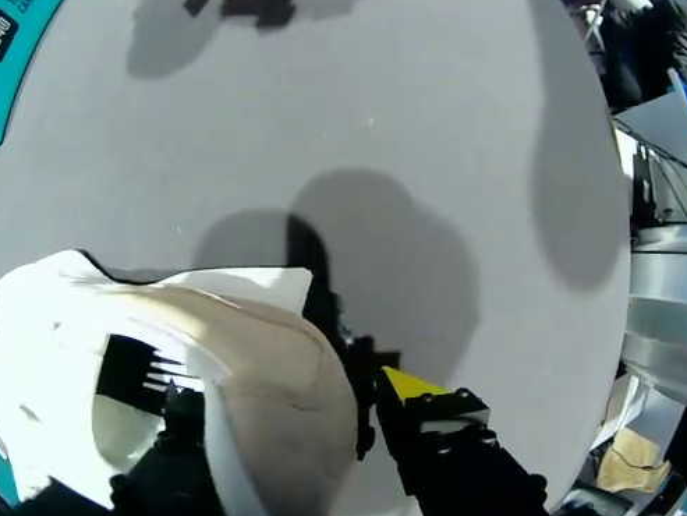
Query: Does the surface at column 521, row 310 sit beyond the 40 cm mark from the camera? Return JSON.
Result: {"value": false}
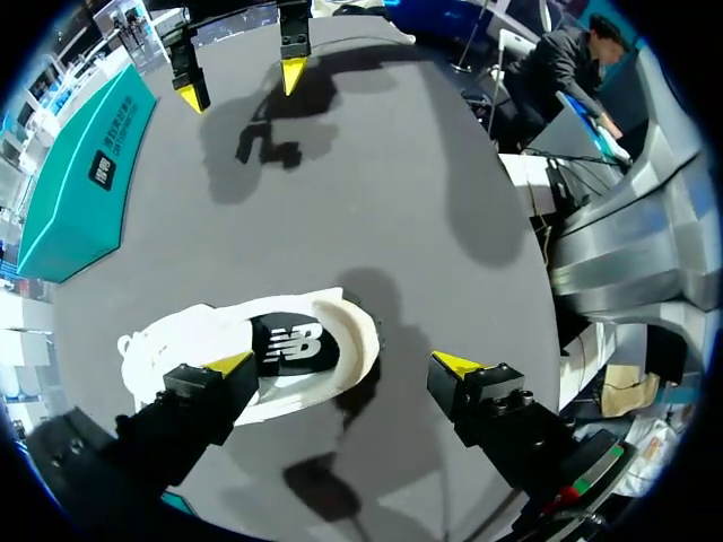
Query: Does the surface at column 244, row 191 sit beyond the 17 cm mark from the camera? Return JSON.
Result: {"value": true}
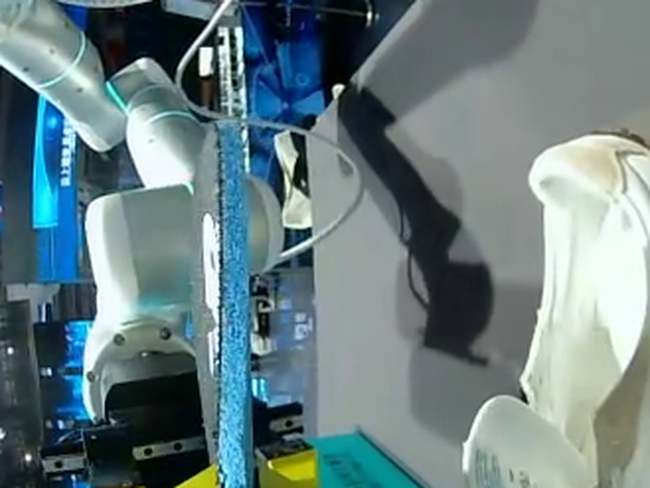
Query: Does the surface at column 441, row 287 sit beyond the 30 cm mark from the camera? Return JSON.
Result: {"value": true}
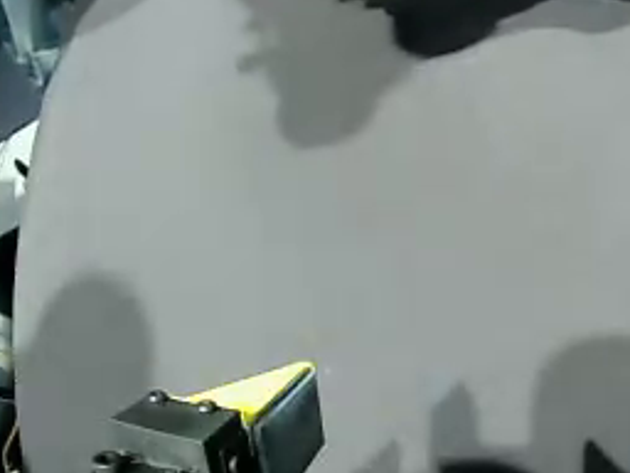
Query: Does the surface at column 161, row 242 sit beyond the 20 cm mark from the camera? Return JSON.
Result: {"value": true}
